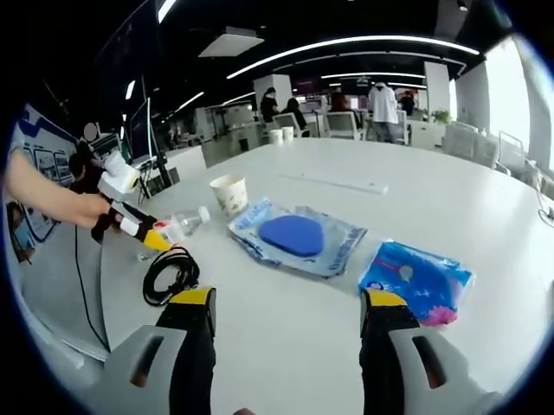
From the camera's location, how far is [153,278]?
0.743 ft

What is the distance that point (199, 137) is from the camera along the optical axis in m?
4.517

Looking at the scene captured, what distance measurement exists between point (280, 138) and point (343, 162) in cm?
56.1

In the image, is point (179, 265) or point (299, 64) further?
point (299, 64)

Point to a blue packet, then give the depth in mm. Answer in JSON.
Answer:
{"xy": [417, 278], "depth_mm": 163}

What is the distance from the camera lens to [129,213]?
0.768 feet

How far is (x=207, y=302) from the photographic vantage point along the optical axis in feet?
0.294

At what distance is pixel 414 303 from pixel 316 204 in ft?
0.864

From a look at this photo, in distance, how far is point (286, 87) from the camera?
15.756ft

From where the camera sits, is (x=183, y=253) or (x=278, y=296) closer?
(x=278, y=296)

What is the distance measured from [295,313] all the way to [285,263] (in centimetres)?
7.1

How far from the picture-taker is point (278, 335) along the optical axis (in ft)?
0.511

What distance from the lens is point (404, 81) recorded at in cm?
353.4

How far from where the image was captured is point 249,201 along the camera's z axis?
42.5 cm

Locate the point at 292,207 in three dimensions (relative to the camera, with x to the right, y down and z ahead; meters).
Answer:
(0.011, -0.005, 0.345)

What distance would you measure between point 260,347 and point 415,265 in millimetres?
192

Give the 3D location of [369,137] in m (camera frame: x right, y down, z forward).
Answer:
(1.334, -1.184, 2.556)

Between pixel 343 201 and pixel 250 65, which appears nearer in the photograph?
pixel 343 201
